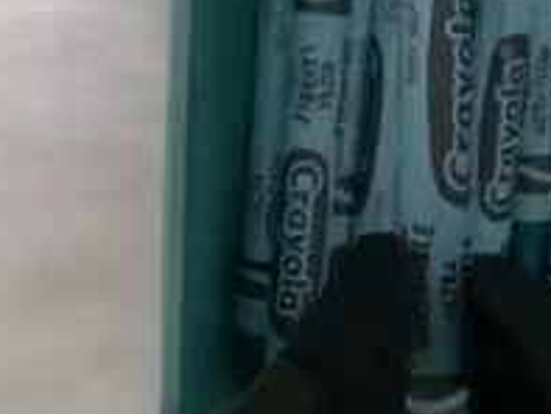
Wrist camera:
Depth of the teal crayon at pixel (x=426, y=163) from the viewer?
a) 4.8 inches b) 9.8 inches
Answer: a
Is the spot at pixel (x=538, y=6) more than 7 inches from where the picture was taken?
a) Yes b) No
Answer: b
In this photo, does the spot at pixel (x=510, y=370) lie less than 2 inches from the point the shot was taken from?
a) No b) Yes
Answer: a
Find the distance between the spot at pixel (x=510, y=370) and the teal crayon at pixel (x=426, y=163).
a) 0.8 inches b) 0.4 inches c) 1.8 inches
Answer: c
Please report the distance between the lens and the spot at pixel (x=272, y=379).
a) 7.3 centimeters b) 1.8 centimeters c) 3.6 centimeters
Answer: a
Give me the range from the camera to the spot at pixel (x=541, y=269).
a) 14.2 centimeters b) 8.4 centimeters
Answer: a
